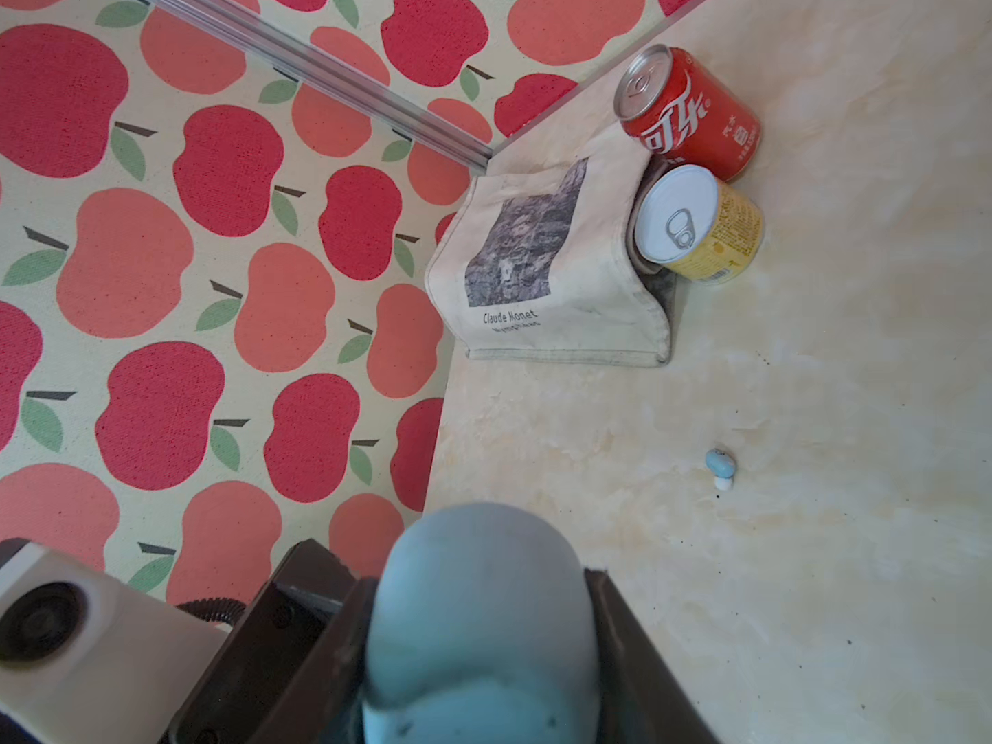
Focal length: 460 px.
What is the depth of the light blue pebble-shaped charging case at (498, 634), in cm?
8.0
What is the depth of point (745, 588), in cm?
31.6
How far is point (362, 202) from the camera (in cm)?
79.5
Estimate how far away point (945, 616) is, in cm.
23.5
